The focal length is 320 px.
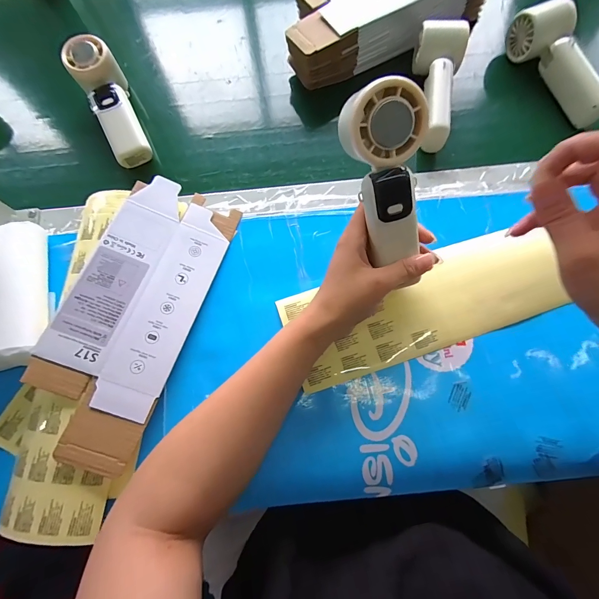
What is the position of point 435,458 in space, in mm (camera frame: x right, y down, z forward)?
(125, 146, 295)

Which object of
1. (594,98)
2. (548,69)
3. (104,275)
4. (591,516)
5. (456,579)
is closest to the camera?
(456,579)

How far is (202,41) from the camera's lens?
474mm

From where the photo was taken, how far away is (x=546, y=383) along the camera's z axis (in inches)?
12.02

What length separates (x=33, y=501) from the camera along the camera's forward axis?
10.64 inches

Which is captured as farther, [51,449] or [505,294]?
[505,294]

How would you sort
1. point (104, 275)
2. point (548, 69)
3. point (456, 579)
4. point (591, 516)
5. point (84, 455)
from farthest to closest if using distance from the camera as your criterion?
point (591, 516) > point (548, 69) > point (104, 275) > point (84, 455) > point (456, 579)

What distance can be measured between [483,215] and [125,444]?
0.428m

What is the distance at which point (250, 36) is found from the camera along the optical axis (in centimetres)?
46.9

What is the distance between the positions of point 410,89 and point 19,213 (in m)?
0.450

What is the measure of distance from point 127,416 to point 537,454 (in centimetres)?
37.4

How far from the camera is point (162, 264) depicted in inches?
13.09

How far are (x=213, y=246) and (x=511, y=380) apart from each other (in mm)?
330

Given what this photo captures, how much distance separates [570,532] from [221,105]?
3.953 ft

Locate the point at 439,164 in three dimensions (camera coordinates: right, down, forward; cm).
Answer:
(17.7, -17.1, 40.8)

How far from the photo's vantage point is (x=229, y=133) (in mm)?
425

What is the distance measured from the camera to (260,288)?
34.5cm

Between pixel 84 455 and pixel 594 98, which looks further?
pixel 594 98

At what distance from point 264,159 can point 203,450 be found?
33.7 cm

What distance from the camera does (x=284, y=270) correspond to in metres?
0.350

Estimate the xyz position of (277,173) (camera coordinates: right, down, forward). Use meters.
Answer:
(-0.028, -0.158, 0.403)

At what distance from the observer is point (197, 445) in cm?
23.9

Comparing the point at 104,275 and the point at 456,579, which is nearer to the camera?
the point at 456,579
